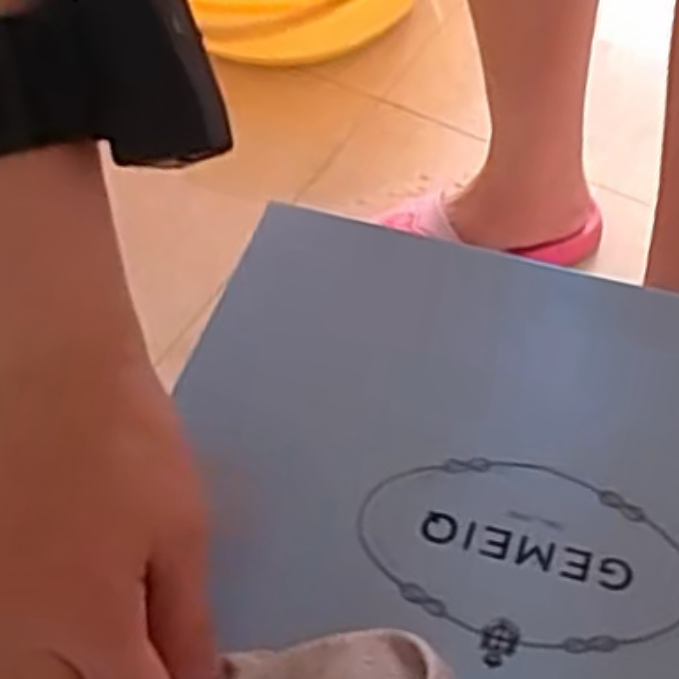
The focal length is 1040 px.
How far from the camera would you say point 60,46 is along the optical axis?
0.33 m

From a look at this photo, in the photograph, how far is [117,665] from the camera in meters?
0.32

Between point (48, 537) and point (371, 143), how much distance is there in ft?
2.46

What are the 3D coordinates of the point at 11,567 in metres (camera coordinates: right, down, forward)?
(-0.099, 0.071, 0.329)

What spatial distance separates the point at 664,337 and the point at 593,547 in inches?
5.12

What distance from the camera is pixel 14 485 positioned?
1.124 feet

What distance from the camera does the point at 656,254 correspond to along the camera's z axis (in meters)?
0.69

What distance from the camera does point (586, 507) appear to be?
38.1cm

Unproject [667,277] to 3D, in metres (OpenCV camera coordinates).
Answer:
(0.222, -0.042, 0.687)

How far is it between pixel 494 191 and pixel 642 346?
1.217 ft

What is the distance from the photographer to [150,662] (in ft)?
1.06

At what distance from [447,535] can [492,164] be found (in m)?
0.49

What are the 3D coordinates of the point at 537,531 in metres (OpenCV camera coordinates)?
(0.074, 0.072, 0.378)

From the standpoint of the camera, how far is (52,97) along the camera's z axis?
1.074ft

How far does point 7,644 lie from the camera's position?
32.8 cm

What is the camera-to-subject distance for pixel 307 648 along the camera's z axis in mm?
321
